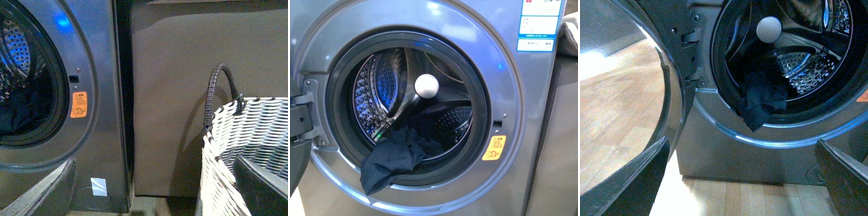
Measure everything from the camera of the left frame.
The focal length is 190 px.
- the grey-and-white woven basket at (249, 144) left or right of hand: Right.
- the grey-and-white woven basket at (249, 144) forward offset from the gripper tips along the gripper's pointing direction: 9.3 inches.
